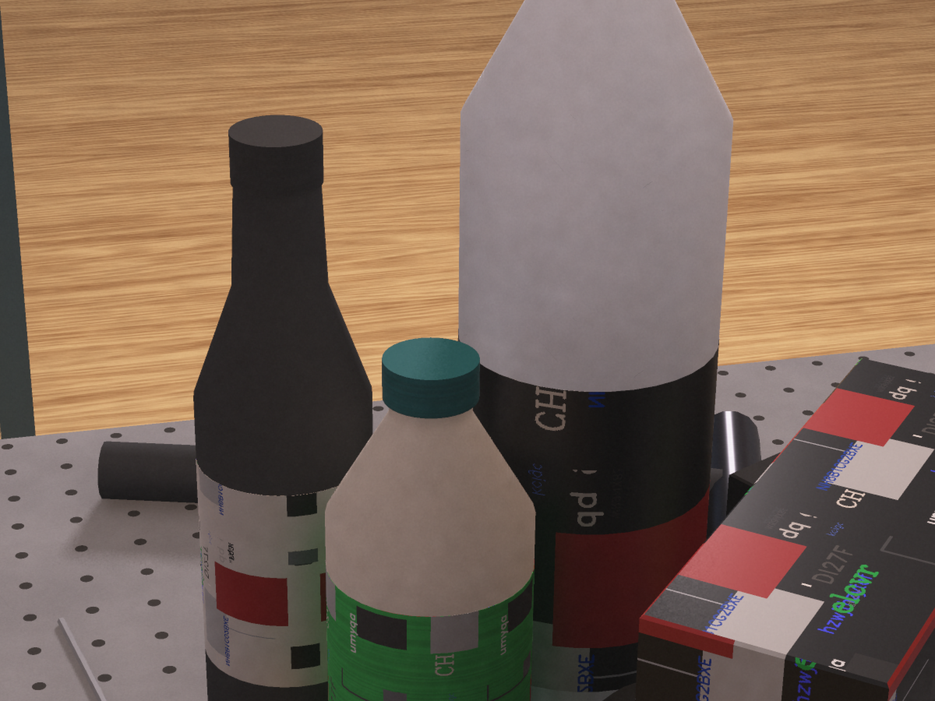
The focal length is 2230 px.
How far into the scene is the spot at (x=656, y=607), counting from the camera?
1.7 feet
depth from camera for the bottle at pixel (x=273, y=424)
2.4 feet
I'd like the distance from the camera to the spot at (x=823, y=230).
10.8 feet
